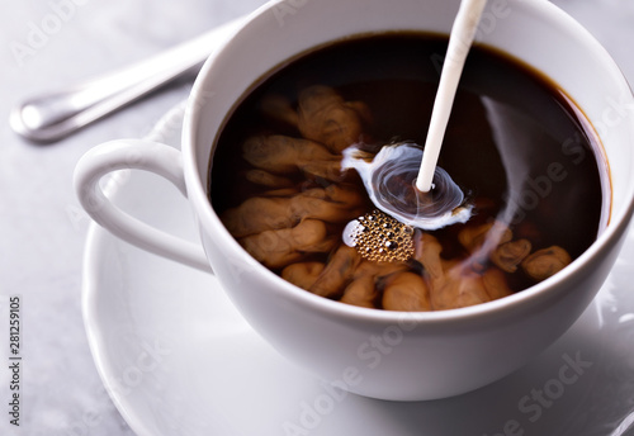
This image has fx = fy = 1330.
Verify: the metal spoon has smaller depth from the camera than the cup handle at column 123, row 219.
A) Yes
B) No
B) No
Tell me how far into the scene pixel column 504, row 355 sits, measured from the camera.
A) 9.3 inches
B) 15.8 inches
A) 9.3 inches
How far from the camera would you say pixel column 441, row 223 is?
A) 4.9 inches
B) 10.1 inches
B) 10.1 inches
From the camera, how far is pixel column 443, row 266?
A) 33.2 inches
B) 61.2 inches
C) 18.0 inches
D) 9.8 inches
D) 9.8 inches
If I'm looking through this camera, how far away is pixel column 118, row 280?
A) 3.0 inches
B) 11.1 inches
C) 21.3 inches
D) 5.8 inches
B) 11.1 inches
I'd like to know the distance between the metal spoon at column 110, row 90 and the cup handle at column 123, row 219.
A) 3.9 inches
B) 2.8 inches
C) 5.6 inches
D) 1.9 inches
A) 3.9 inches
